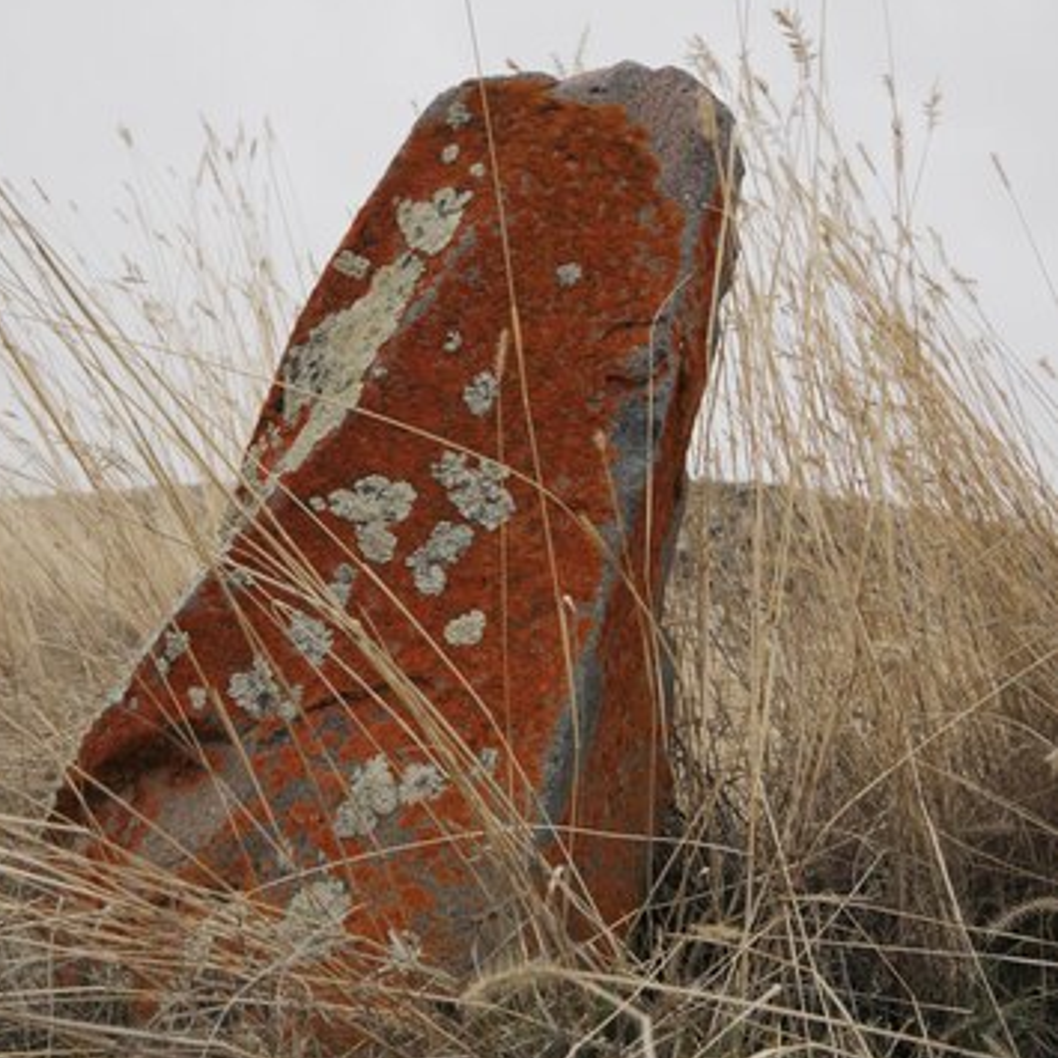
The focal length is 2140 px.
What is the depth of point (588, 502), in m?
1.719
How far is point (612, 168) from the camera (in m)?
1.790
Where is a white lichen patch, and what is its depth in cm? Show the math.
Location: (344, 359)
Opposite edges: (278, 472), (451, 227)
Apparent span = √((451 - 278)² + (472 - 227)²) = 300 px
Actual span ≈ 25.2 cm
Distance from the camera = focal length · actual span / apparent span = 2140 · 25.2 / 300 = 179.8 cm
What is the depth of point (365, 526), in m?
1.733
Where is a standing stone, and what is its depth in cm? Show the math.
Location: (442, 546)
Opposite edges: (299, 958), (630, 64)
Apparent span = √((630 - 299)² + (958 - 64)²) = 953 px
Actual span ≈ 76.9 cm
Distance from the camera = focal length · actual span / apparent span = 2140 · 76.9 / 953 = 172.7 cm
